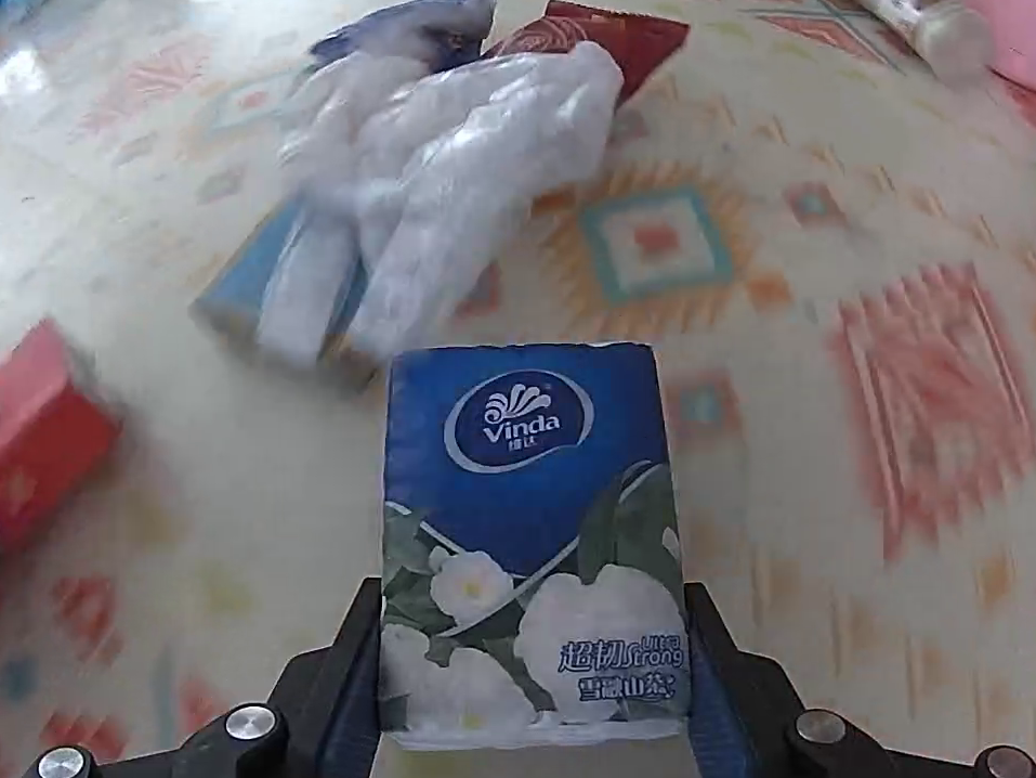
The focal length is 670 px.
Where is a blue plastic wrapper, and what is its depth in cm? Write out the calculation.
Location: (532, 528)
Edges: (383, 550), (677, 540)
Size in pixels = √((677 - 383)² + (550 - 540)²) = 294 px
Actual size ≈ 4.8 cm
Depth = focal length · actual size / size in pixels = 670 · 4.8 / 294 = 10.9 cm
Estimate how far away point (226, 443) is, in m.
0.159
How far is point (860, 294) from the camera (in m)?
0.172
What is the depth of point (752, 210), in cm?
18.9
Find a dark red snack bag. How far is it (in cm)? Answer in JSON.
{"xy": [634, 39], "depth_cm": 17.9}
